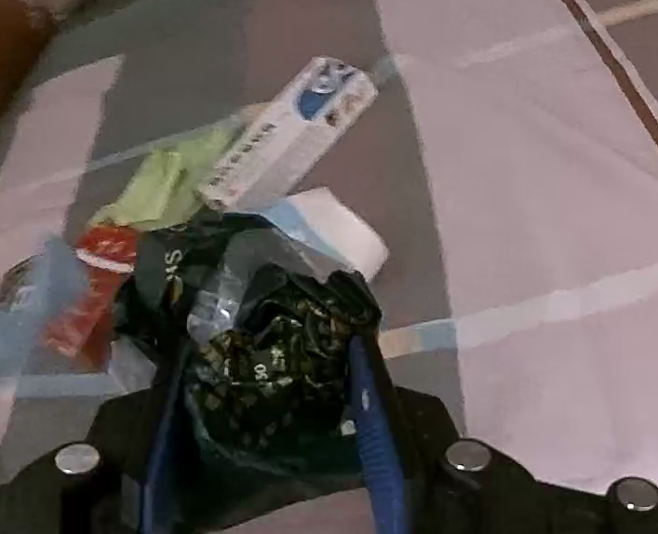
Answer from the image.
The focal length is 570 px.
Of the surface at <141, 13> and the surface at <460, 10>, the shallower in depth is the surface at <460, 10>.
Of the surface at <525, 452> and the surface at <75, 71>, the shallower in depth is the surface at <525, 452>.
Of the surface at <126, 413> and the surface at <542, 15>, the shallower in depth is the surface at <126, 413>.
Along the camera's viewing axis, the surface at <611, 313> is 24.4 cm out.
